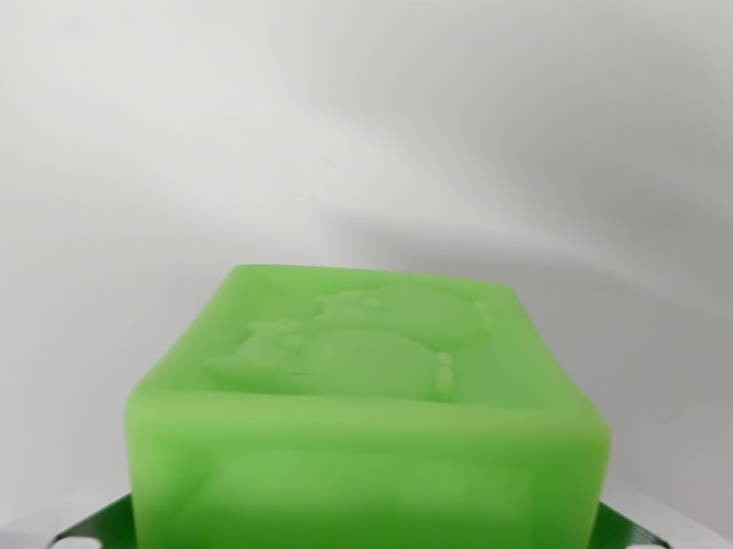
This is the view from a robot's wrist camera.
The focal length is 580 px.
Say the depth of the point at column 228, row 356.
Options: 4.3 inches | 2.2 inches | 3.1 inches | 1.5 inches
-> 3.1 inches
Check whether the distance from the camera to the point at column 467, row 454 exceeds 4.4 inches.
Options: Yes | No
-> No
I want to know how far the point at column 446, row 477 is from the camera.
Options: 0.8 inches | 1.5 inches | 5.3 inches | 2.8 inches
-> 2.8 inches
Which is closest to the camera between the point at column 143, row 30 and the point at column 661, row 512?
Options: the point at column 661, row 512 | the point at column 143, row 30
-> the point at column 661, row 512
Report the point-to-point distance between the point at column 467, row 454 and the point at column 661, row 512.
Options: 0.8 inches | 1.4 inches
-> 1.4 inches
